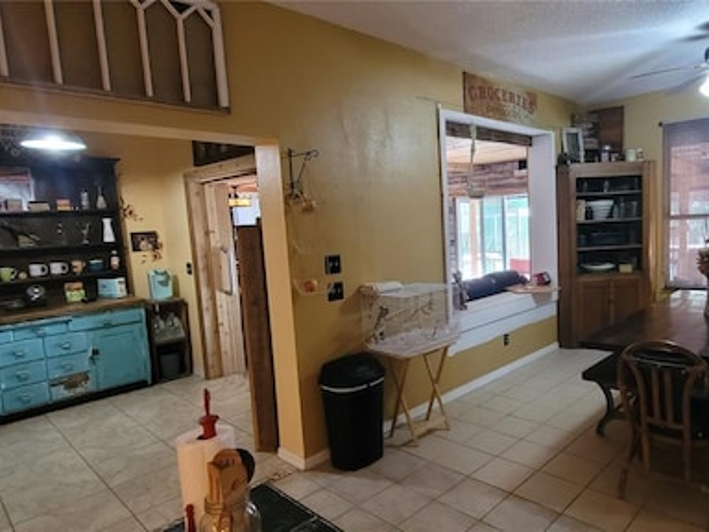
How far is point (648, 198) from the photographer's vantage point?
4684 mm

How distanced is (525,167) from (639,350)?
393 cm

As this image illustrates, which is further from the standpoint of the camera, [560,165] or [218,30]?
[560,165]

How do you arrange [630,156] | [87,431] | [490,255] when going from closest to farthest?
1. [87,431]
2. [630,156]
3. [490,255]

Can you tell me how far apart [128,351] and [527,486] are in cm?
377

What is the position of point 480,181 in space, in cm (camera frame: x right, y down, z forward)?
(202, -133, 762)

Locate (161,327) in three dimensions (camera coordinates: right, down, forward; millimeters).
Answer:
(-1835, 604, 5189)

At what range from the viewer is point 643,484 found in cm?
248

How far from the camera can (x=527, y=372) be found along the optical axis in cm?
447

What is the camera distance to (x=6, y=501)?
3178mm

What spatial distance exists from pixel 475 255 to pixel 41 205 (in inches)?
229

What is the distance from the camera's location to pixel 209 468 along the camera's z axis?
3.53 ft

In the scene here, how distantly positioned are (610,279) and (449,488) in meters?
3.24

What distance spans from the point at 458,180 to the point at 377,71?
4.27 m

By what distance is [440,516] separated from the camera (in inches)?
97.3

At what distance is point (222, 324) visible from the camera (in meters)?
5.21

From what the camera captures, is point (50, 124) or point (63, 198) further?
point (63, 198)

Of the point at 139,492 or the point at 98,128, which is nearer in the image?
the point at 98,128

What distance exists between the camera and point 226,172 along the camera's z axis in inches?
172

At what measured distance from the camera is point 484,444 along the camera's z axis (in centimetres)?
316

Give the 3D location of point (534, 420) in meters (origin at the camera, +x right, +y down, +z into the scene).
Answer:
(1.31, 1.12, 3.44)

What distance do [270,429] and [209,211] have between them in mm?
2388

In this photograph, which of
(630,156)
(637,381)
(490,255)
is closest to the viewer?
(637,381)
